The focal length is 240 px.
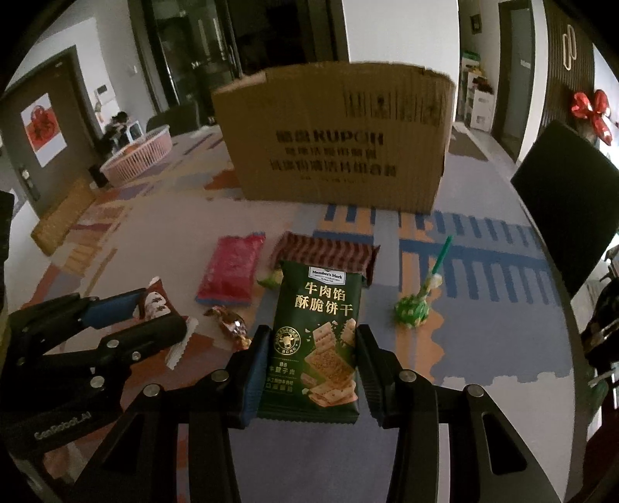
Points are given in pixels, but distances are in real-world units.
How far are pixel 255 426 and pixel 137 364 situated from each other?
13.3 cm

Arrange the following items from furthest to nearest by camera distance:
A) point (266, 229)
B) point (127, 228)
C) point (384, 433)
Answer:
point (127, 228)
point (266, 229)
point (384, 433)

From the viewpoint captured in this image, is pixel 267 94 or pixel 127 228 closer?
pixel 267 94

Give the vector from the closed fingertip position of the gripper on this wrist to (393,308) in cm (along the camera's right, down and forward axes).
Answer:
(6.3, -0.3, 5.2)

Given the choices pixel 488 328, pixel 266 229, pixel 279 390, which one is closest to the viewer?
pixel 279 390

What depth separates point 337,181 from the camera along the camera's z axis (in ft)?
0.791

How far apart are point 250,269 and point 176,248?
128mm

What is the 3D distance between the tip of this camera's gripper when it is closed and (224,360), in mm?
89

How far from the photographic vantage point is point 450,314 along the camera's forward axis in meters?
0.168

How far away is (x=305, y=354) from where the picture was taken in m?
0.107

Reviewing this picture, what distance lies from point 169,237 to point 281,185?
6.60 inches

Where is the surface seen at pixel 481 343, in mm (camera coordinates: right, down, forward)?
(133, 61, 147)

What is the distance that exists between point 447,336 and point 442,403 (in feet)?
0.361

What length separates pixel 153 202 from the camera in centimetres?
36.2

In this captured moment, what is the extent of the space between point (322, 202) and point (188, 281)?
0.568 feet

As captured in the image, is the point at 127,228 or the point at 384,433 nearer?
the point at 384,433

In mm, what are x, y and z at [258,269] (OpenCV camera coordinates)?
(-51, 2, 221)

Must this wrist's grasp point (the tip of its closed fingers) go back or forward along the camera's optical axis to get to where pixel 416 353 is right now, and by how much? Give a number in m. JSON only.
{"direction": "forward", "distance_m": 0.025}

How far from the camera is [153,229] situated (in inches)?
11.82

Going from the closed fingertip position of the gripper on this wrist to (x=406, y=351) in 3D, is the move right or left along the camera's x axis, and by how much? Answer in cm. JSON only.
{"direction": "right", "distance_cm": 6.7}

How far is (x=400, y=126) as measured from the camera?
17.0 centimetres

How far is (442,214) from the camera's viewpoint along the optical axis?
242 mm

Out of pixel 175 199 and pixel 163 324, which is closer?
pixel 163 324

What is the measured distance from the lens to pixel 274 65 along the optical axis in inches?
45.23

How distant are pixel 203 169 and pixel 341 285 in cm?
41.0

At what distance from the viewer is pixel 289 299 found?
0.118 metres

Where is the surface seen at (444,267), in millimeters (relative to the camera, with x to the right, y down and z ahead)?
(122, 1, 197)
